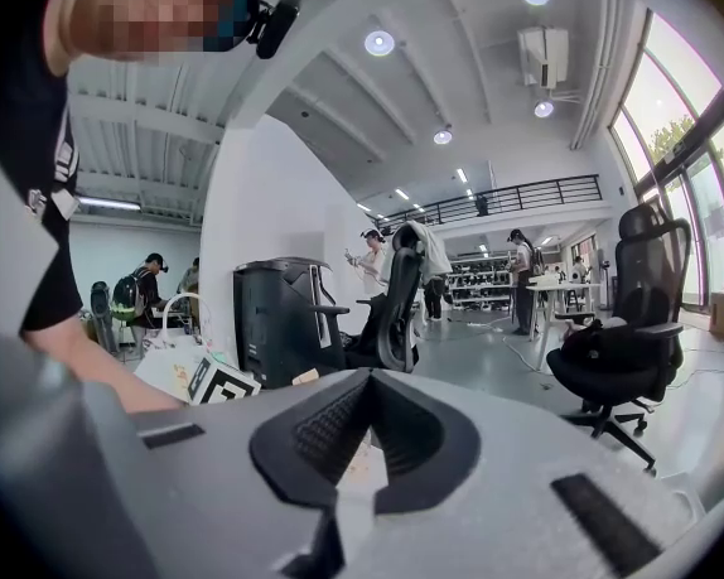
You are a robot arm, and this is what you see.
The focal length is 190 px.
- the office chair at <399, 298> range from camera: 0.94 metres
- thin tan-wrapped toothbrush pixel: not in the image
- depth at the surface at <459, 358>: 1.98 metres
